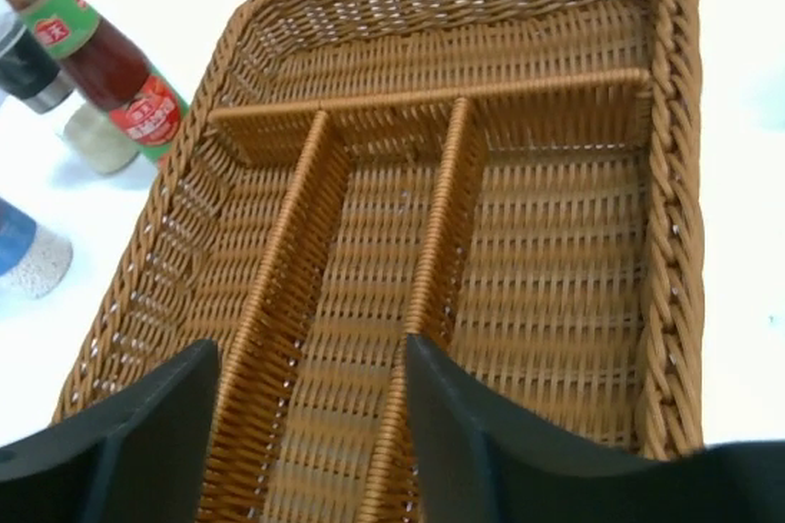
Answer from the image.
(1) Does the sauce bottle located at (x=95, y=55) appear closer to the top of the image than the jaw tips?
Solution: yes
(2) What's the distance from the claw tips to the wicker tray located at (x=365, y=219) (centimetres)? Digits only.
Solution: 20.4
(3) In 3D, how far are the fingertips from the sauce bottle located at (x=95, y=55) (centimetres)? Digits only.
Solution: 30.0
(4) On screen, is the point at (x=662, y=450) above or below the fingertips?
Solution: below
